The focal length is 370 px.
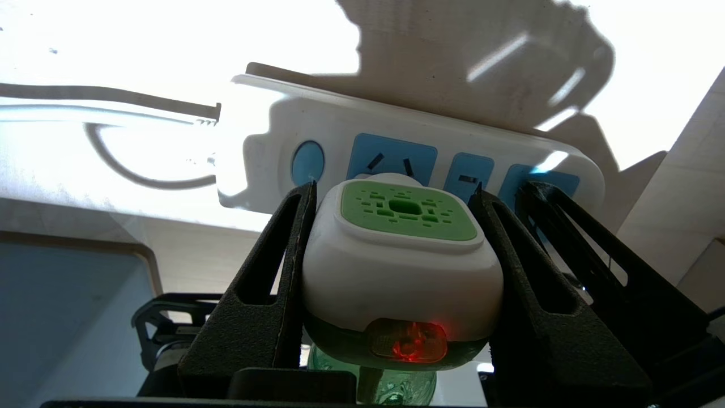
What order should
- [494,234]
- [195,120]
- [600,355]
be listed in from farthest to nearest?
[195,120]
[494,234]
[600,355]

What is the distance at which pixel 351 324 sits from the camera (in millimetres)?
77

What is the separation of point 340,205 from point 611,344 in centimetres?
6.0

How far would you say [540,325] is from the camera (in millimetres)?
68

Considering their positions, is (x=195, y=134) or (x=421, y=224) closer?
(x=421, y=224)

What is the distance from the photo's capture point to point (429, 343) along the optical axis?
0.076 meters

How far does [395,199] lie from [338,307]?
0.030 m

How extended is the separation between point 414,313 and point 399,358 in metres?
0.010

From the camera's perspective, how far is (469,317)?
7.7 cm

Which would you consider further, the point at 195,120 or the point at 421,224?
the point at 195,120

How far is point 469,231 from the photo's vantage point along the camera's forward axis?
0.083m

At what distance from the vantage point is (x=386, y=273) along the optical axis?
75mm

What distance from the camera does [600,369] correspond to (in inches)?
2.39

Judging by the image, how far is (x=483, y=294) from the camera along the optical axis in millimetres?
76

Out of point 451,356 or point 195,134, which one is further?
point 195,134

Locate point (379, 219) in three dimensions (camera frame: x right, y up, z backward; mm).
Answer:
(4, -3, -82)

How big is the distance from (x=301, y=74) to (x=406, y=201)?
0.103 meters

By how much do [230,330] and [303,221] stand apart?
1.39 inches

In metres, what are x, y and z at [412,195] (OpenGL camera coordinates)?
(0.012, 0.003, -0.094)

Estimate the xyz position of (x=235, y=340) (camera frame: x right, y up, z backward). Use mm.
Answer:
(-23, -24, -65)

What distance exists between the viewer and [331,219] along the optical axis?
83 millimetres

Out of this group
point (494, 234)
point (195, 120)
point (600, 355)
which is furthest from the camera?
point (195, 120)

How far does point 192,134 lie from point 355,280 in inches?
5.56
